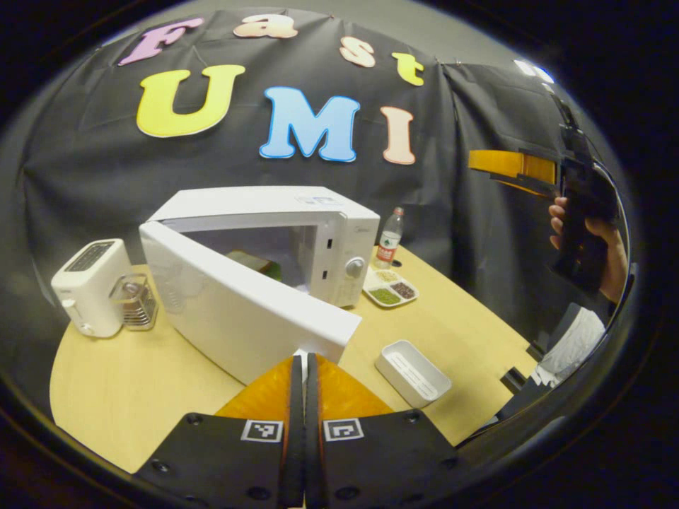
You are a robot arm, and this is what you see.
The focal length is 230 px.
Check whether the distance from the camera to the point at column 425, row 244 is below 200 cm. Yes.
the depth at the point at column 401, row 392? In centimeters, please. 33 cm.
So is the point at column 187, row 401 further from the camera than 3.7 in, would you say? Yes.
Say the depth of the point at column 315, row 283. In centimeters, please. 50 cm.
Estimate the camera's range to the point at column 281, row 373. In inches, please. 4 in.
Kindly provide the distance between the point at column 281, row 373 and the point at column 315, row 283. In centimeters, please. 39 cm.
